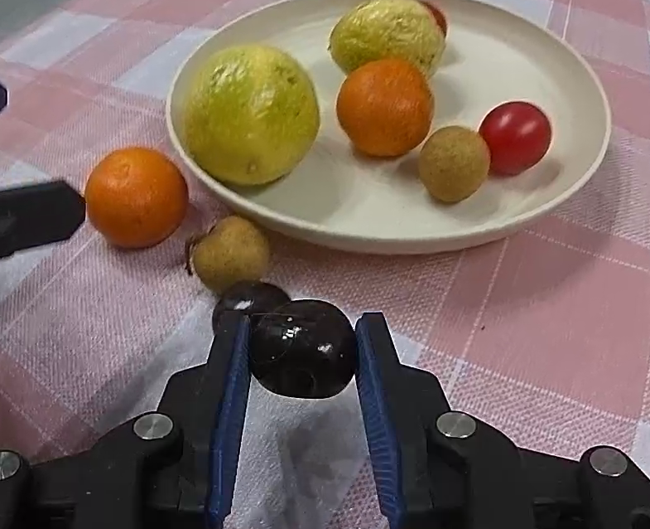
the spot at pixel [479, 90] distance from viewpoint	9.2 inches
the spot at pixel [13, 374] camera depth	6.1 inches
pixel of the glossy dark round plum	[302, 359]
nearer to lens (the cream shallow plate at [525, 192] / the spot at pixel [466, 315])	the spot at pixel [466, 315]
